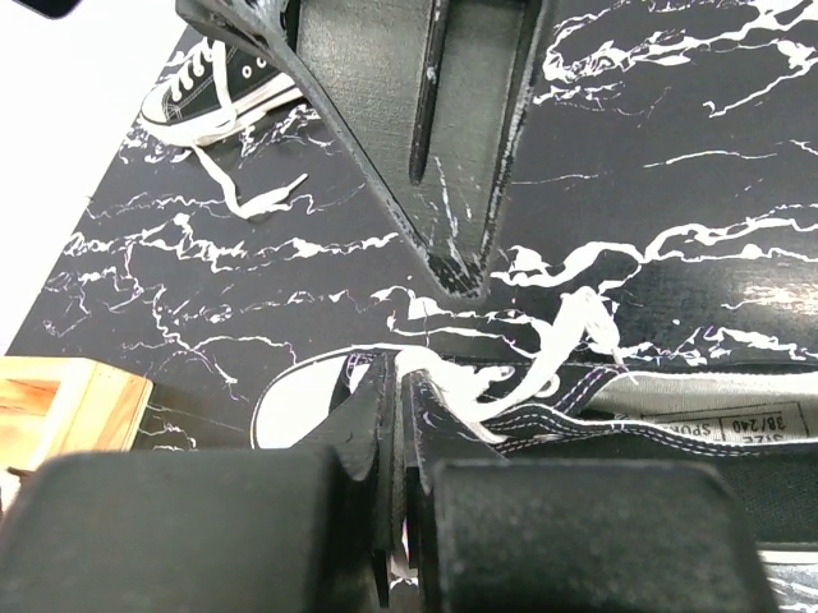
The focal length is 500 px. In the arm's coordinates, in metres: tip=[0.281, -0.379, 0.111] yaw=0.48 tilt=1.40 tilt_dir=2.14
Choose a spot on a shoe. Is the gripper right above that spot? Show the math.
Shoe: at (223, 90)
Going straight down, the gripper lands at: (504, 449)
Gap right in the image ≈ -0.203 m
Gap up in the image ≈ 0.312 m
Image right, in the arm's axes = (cos(yaw), sin(yaw)) = (cos(0.48), sin(0.48)) = (0.887, 0.462)
Image up, in the arm's axes = (-sin(yaw), cos(yaw)) = (-0.462, 0.887)
Move = gap right × image right + gap up × image up = -0.203 × (0.887, 0.462) + 0.312 × (-0.462, 0.887) = (-0.324, 0.183) m
New position = tip + move = (0.281, -0.379) + (-0.324, 0.183) = (-0.043, -0.196) m
Length of the move = √((-0.324)² + 0.183²) = 0.372 m
Lined up (within 0.02 m)? 0.372 ≥ 0.02, so no
